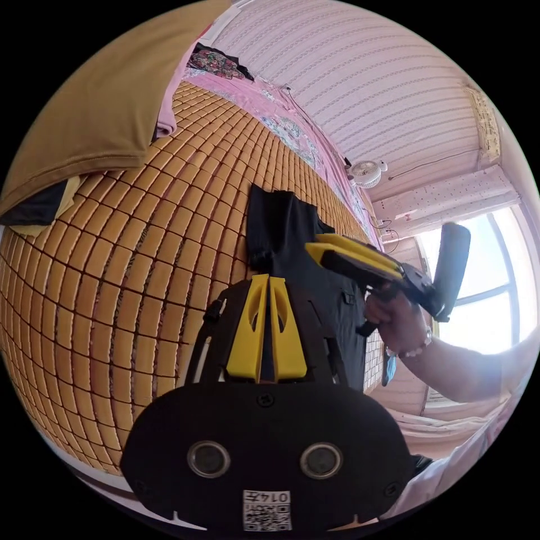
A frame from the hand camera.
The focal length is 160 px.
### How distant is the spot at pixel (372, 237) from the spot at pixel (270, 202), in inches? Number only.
35.3

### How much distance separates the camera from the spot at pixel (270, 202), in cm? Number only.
25.7

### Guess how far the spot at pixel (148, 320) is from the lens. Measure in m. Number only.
0.116

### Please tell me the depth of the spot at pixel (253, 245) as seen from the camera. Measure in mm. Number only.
218

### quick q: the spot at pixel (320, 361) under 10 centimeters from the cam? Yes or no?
yes

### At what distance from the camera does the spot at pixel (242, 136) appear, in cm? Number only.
26.0

